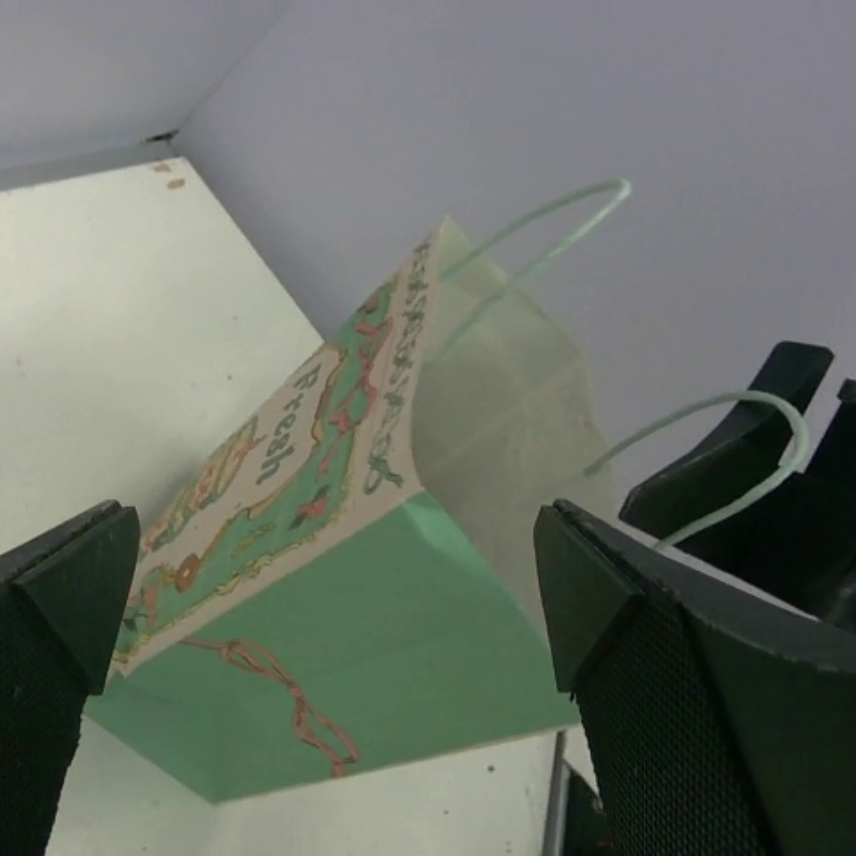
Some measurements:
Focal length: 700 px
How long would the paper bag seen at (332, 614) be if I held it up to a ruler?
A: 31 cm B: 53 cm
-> A: 31 cm
